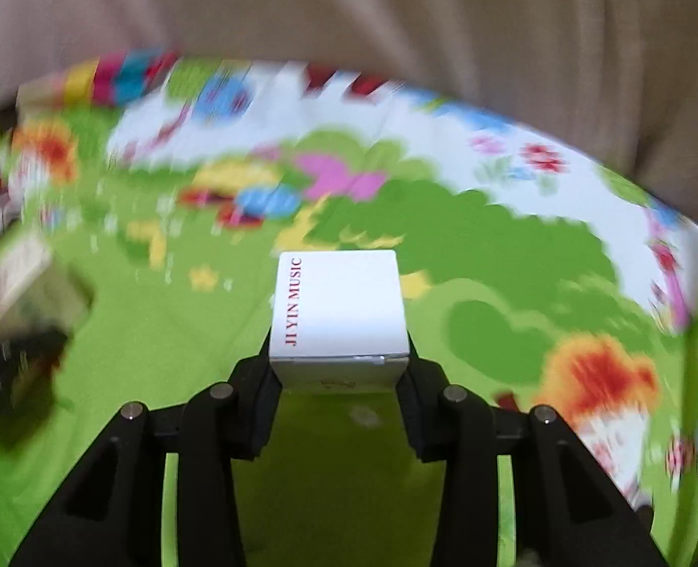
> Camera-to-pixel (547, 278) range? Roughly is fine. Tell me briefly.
Its depth is about 0.19 metres.
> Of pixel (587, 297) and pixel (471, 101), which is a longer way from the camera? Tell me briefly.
Pixel (471, 101) is deeper.
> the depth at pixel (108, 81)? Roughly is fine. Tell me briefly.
It's roughly 0.28 metres from the lens.
